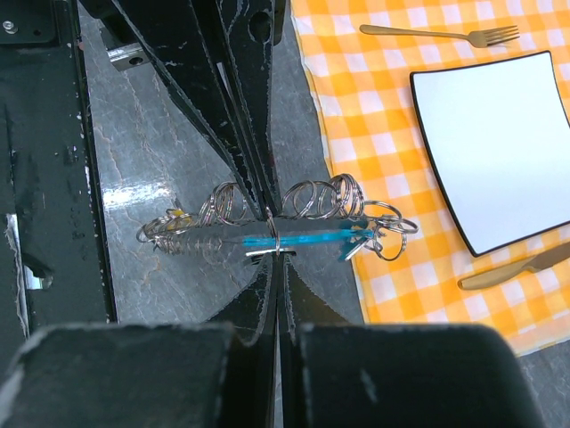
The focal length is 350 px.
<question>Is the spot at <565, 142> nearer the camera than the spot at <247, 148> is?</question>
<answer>no</answer>
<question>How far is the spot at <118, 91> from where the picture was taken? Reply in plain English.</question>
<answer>13.3 inches from the camera.</answer>
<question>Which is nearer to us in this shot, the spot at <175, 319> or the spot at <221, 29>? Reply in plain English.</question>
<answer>Looks like the spot at <221, 29>.</answer>
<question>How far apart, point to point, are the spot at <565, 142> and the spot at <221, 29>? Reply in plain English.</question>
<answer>They're about 19.3 inches apart.</answer>
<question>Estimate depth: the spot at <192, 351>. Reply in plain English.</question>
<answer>1.3 inches, roughly.</answer>
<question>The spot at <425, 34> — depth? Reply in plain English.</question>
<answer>16.8 inches, roughly.</answer>
